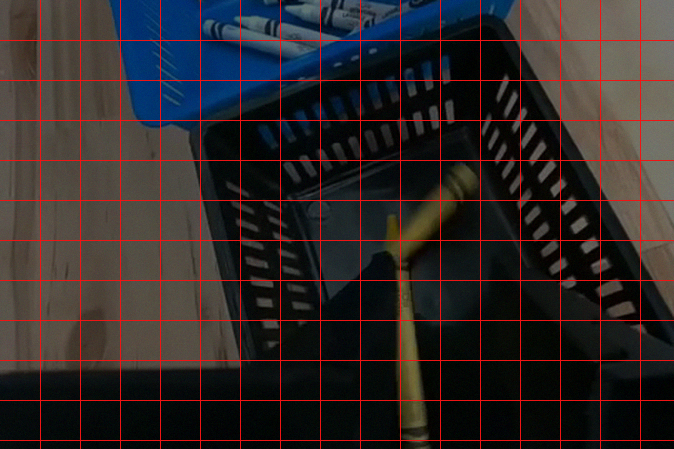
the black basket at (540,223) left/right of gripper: Right.
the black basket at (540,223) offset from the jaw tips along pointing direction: 5.7 centimeters.
